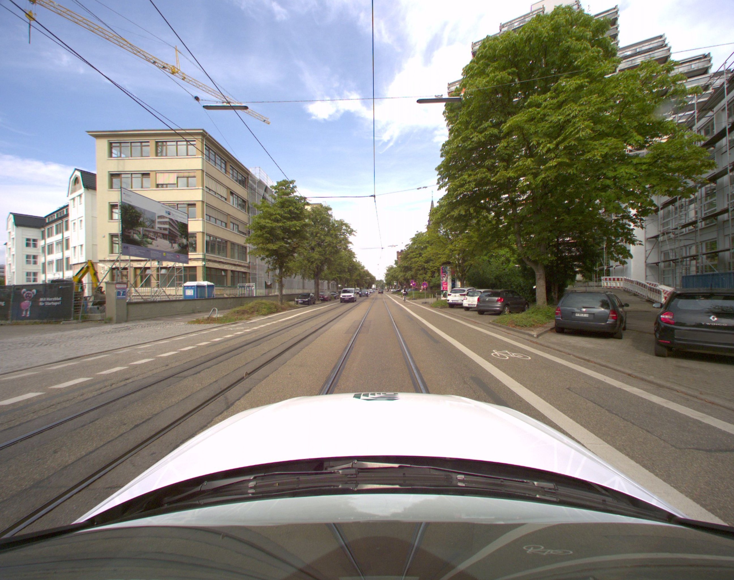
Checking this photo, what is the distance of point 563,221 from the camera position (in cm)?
1413

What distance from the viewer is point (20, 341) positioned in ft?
29.5

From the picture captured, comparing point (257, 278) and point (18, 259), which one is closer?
point (257, 278)

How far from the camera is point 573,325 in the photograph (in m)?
8.46

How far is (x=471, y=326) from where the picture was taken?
11494mm

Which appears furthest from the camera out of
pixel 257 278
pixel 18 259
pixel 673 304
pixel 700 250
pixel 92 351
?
pixel 18 259

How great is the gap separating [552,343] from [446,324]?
16.0ft

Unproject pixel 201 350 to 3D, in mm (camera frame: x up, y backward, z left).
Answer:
(-1637, -7312, 4552)

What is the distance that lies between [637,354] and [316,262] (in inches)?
1177

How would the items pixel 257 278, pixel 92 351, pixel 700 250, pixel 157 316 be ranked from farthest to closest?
pixel 257 278 → pixel 700 250 → pixel 157 316 → pixel 92 351

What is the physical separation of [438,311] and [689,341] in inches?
549

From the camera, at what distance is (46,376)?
523 cm

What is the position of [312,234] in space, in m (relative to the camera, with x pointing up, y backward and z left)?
(7.14, -37.01, 8.08)

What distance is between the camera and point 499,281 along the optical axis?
27.7 meters

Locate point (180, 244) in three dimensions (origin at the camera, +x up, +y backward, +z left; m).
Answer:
(2.90, -18.52, 12.90)

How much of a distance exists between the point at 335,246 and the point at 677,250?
31995 mm

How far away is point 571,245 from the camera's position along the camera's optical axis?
16866mm

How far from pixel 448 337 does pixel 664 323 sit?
485 centimetres

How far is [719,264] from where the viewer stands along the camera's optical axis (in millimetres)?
15430

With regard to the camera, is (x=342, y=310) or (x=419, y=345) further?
(x=342, y=310)

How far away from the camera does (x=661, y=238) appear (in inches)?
856

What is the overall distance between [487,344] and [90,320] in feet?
57.7

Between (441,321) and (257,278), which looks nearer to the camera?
(441,321)
